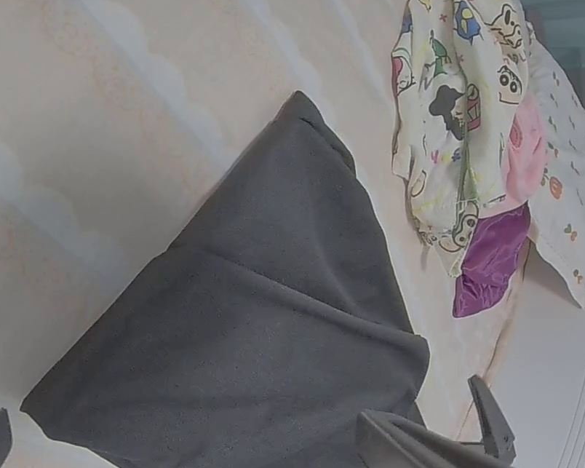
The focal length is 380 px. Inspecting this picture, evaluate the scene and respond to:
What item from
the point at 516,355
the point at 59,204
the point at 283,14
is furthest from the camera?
the point at 516,355

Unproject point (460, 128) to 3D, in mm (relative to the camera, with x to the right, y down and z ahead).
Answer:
(154, -92, 336)

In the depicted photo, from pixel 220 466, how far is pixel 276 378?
5.8 cm

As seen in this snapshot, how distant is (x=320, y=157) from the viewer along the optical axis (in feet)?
0.699

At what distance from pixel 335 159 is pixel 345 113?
0.062 meters

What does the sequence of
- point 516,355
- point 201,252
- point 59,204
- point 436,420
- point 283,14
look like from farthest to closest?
point 516,355, point 436,420, point 283,14, point 201,252, point 59,204

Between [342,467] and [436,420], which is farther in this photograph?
[436,420]

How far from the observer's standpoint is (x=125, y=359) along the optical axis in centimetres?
13.3

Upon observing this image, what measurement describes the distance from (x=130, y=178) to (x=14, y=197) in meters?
0.048

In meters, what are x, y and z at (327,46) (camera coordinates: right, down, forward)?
(0.027, -0.121, 0.239)

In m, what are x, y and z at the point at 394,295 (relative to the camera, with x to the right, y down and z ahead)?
(0.078, 0.045, 0.292)

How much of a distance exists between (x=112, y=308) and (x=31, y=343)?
0.035m

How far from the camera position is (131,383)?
0.137 meters

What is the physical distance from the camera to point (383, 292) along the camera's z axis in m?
0.279

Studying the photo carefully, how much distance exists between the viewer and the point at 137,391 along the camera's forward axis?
139 mm

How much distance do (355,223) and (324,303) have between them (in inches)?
2.06

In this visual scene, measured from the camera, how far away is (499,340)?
36.70 inches

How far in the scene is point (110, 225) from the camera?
13.8 centimetres

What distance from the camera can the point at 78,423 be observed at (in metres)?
0.122

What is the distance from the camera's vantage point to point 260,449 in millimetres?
205

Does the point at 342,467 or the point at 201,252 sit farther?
the point at 342,467

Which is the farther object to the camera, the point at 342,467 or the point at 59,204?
the point at 342,467

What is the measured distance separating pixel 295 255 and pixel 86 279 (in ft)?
0.354
